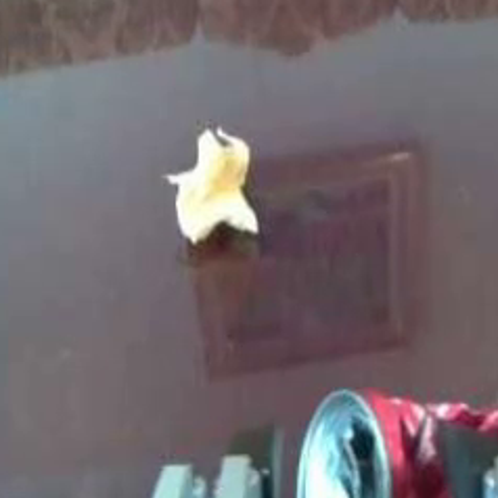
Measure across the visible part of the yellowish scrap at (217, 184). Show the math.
True size ~ 4.1 cm
Endpoints: (175, 189), (246, 181)
Size in the image = sqrt((246 - 175)**2 + (189 - 181)**2) = 71 px
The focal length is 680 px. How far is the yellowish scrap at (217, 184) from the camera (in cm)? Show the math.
Depth = focal length * true size / size in the image = 680 * 4.1 / 71 = 39.3 cm
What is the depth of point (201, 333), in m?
0.346
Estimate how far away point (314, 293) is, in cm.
36.2
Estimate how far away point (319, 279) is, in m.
0.371
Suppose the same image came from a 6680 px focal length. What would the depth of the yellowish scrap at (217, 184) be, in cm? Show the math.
Depth = focal length * true size / size in the image = 6680 * 4.1 / 71 = 385.7 cm
